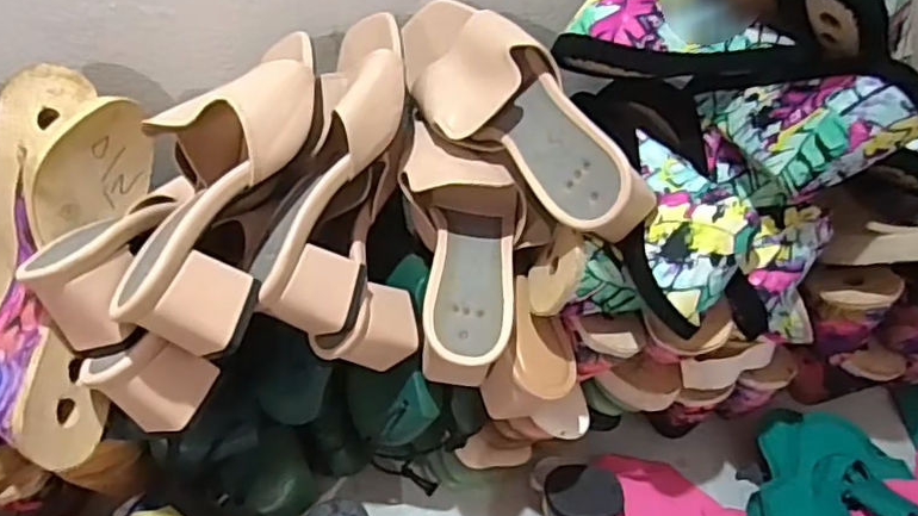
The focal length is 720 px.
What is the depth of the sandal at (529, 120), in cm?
51.3
